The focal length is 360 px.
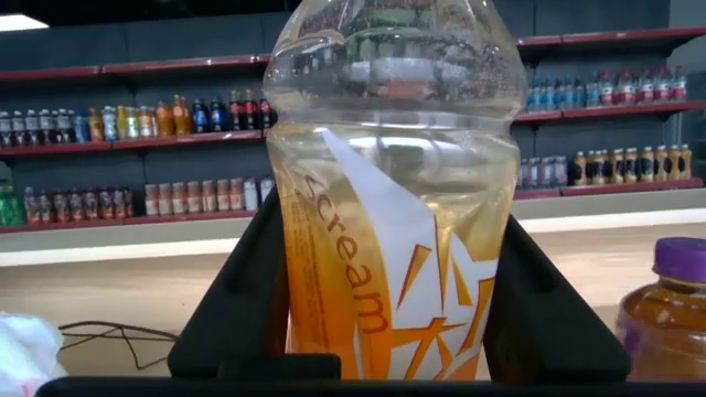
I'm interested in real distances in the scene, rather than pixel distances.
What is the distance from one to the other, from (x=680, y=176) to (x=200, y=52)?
7.835 feet

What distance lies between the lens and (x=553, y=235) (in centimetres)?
53.2

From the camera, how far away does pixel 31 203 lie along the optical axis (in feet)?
5.306

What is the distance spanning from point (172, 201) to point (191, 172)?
21.2cm

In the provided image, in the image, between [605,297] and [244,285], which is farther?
[605,297]

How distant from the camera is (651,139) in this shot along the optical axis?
73.84 inches

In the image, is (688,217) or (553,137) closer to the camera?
(688,217)

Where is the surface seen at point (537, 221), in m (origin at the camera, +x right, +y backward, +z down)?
(0.229, -0.447, 0.029)

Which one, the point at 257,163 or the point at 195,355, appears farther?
the point at 257,163

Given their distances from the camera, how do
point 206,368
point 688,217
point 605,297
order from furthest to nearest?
1. point 605,297
2. point 688,217
3. point 206,368

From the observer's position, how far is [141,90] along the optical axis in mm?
1837

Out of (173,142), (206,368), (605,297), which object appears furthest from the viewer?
(173,142)

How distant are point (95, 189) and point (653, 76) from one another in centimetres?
263.2

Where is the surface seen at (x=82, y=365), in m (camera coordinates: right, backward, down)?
(-0.371, -0.497, 0.231)

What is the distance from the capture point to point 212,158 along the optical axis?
1921mm

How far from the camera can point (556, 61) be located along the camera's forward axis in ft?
5.940

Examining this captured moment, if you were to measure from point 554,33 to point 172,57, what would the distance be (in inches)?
75.01

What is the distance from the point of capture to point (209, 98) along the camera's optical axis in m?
1.843

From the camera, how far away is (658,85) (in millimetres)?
1678

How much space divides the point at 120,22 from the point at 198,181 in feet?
2.834

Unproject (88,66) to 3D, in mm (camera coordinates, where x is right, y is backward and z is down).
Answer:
(-1196, -1641, -596)

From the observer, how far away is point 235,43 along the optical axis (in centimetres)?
182.6

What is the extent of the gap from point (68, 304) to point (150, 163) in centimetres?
149.0
